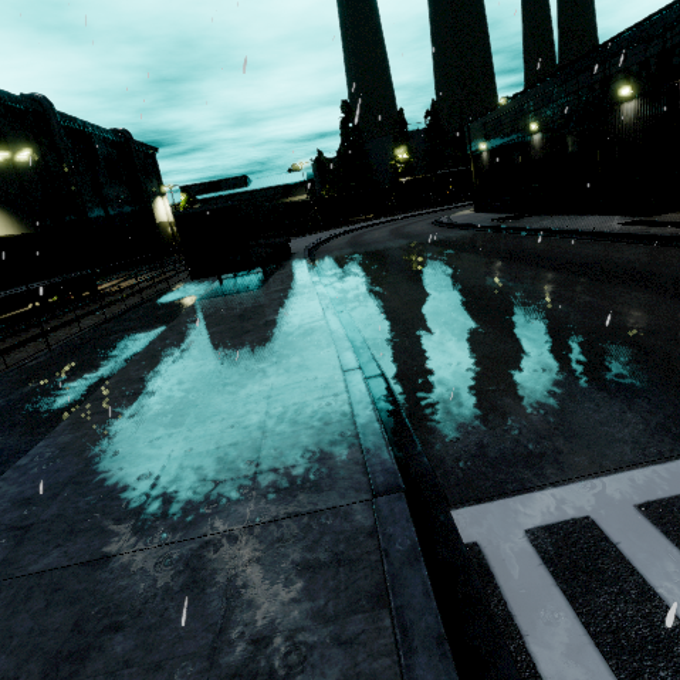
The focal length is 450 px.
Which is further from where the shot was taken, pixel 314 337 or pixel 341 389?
pixel 314 337

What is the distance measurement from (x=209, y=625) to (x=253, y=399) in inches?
168

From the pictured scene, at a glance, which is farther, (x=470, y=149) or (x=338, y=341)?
(x=470, y=149)

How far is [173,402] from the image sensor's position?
8316mm

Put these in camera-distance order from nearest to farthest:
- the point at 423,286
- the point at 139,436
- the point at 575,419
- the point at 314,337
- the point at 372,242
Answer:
the point at 575,419 < the point at 139,436 < the point at 314,337 < the point at 423,286 < the point at 372,242

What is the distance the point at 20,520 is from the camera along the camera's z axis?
18.4 feet

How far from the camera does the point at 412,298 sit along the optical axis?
537 inches

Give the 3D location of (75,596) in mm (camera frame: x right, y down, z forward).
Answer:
(-2254, 2191, 4227)

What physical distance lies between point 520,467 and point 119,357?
41.2 feet

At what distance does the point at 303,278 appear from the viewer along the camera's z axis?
2007 cm

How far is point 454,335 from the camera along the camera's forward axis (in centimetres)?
960

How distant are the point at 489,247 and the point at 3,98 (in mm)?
38234

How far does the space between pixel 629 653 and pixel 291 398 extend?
17.4 ft

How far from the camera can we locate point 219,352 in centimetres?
1092

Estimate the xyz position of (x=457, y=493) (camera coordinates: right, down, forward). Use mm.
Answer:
(1246, 1589, 4799)

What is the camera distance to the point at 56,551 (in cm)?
489

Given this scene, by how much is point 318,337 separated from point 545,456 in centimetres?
632

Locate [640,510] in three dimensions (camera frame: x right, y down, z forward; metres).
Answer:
(2.73, 1.53, 4.05)

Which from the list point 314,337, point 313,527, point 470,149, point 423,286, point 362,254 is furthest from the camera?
point 470,149

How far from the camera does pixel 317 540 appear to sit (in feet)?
13.9

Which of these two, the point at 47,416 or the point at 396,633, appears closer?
the point at 396,633

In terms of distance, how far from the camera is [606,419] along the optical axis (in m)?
5.48

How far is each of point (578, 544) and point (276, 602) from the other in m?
2.53
